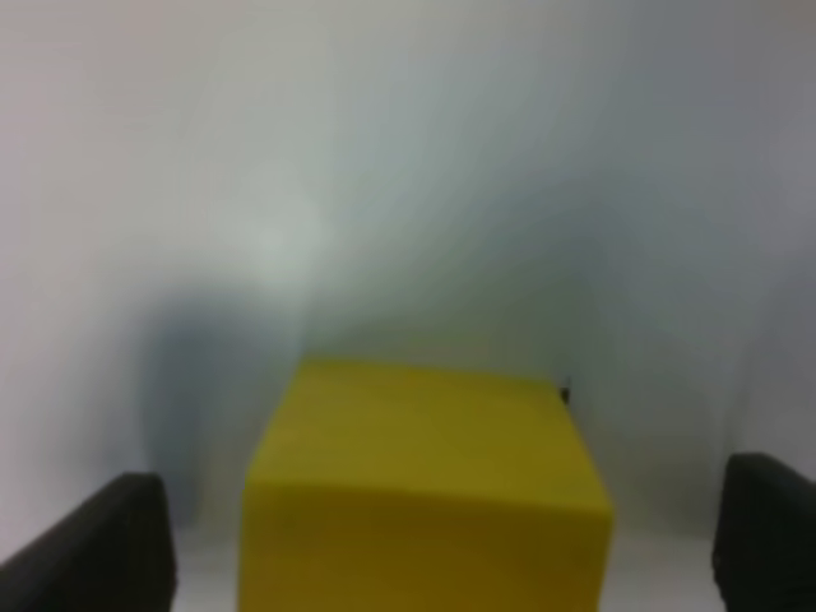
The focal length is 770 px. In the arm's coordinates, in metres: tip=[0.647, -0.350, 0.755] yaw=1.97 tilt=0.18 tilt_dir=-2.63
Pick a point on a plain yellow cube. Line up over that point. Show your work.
Plain yellow cube: pixel (420, 497)
Going straight down, the gripper lands at: (435, 508)
Gap right in the picture ≈ -0.002 m
Gap up in the picture ≈ 0.016 m
Picture right, in the arm's axes = (cos(yaw), sin(yaw)) = (cos(1.97), sin(1.97)) = (-0.389, 0.921)
Picture up, in the arm's axes = (-sin(yaw), cos(yaw)) = (-0.921, -0.389)
Move = gap right * picture right + gap up * picture up = -0.002 * (-0.389, 0.921) + 0.016 * (-0.921, -0.389) = (-0.014, -0.008) m
New position = tip + move = (0.647, -0.350) + (-0.014, -0.008) = (0.633, -0.358) m
Length of the move = sqrt((-0.014)^2 + (-0.008)^2) = 0.016 m
Already lined up (within 0.02 m)? 0.016 < 0.02, so yes
